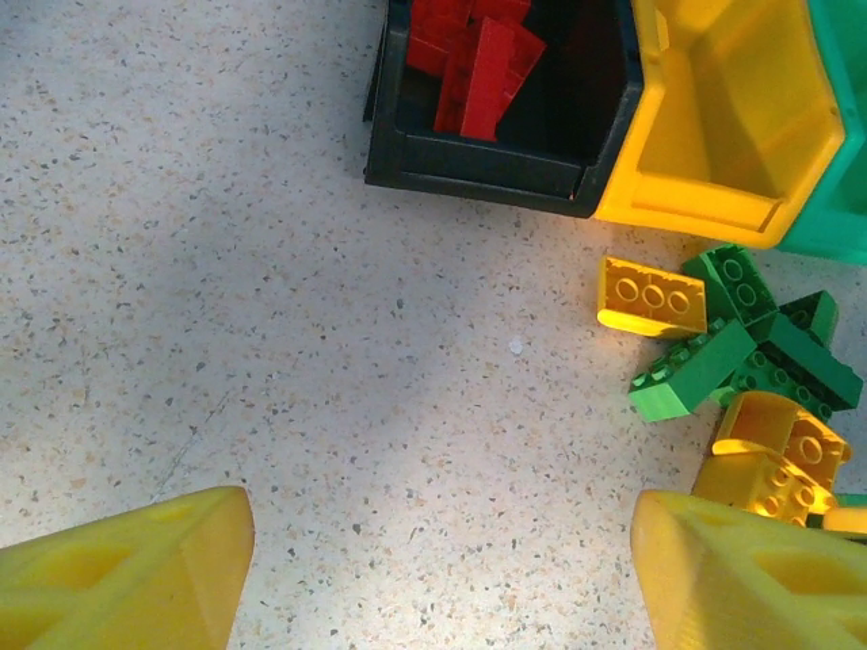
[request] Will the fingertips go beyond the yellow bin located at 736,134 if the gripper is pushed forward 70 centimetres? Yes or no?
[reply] yes
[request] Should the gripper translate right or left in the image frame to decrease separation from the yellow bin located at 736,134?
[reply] right
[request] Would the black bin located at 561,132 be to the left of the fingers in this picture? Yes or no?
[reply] no
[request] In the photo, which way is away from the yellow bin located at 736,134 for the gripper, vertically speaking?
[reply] down
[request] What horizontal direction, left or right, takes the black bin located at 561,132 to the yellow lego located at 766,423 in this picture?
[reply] right
